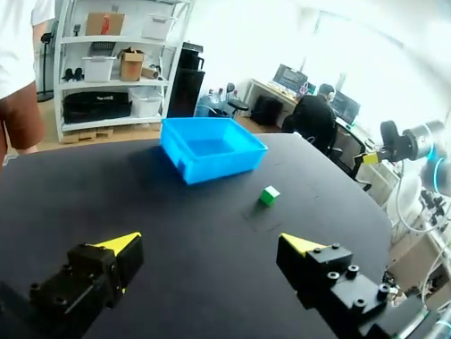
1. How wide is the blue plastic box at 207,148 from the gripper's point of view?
Approximately 255 millimetres.
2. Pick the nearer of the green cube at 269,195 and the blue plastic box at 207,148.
The green cube.
